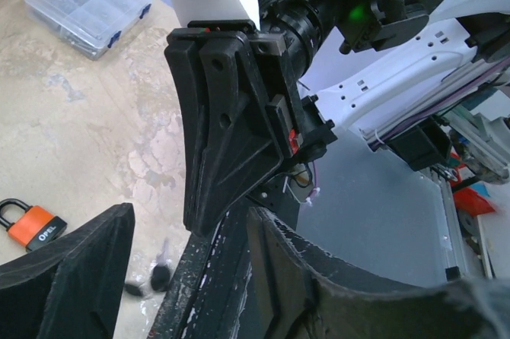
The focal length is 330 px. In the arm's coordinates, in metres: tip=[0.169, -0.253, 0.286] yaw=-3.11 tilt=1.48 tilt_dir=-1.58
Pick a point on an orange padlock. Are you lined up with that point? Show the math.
Orange padlock: pixel (30, 223)
Where the gripper would land if lowered vertically: (86, 317)
Error right in the picture ≈ -0.079 m
Error up in the picture ≈ 0.082 m
Picture right, in the arm's axes = (cos(yaw), sin(yaw)) = (cos(-3.11), sin(-3.11)) = (-1.000, -0.032)
Picture up, in the arm's axes = (-sin(yaw), cos(yaw)) = (0.032, -1.000)
Move = error right × picture right + error up × picture up = -0.079 × (-1.000, -0.032) + 0.082 × (0.032, -1.000) = (0.082, -0.079) m
New position = tip + move = (0.169, -0.253) + (0.082, -0.079) = (0.251, -0.332) m
Distance to move = √(0.082² + (-0.079)²) = 0.114 m
Lined up (within 0.02 m)? 0.114 ≥ 0.02, so no
